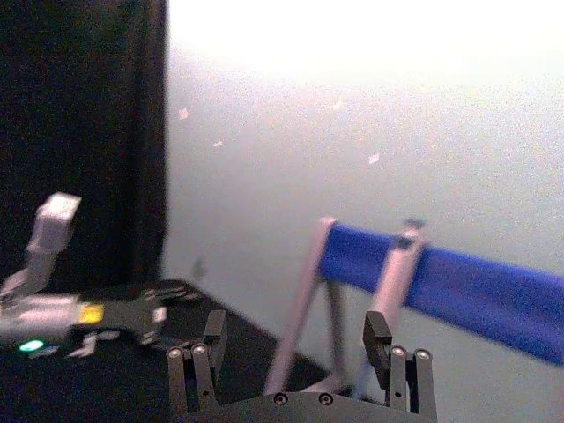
Now find how far the surface at <341, 22> is from the surface at <152, 217>. A rough figure will do.
~739 millimeters
Tell me: the surface at <341, 22> or the surface at <354, 256>, which is nearer the camera?
It looks like the surface at <354, 256> is nearer.
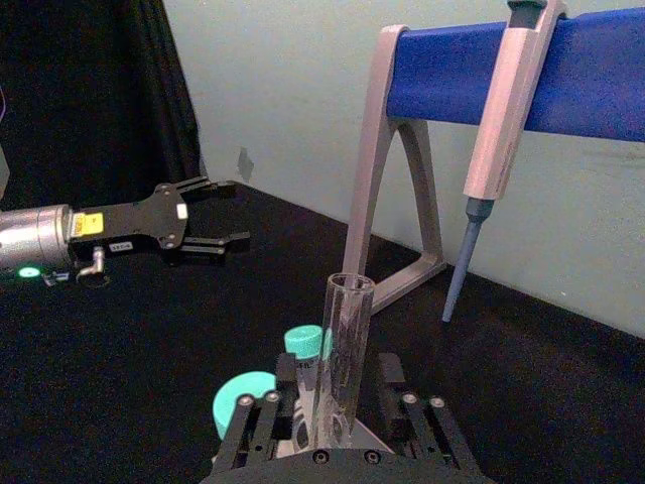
Now find how far the surface at <97, 126> is from the surface at <246, 90>. A rough figure will do.
~369 millimeters
Tell me: the surface at <88, 91> or the surface at <129, 303>, which is nearer the camera?
It looks like the surface at <129, 303> is nearer.
